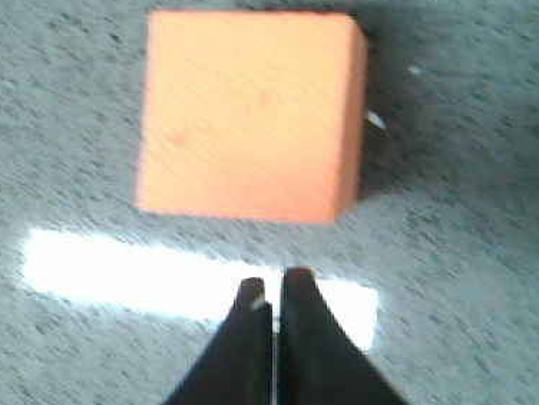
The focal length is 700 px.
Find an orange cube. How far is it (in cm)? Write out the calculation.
Position in the image: (250, 114)
Edges: (247, 219), (260, 11)
Apparent span = sqrt((260 - 247)**2 + (219 - 11)**2) = 208 px
Actual span ~ 5.9 cm
Depth = focal length * actual span / apparent span = 700 * 5.9 / 208 = 19.9 cm
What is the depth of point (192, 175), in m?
0.203
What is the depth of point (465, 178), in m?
0.249
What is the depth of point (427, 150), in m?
0.252
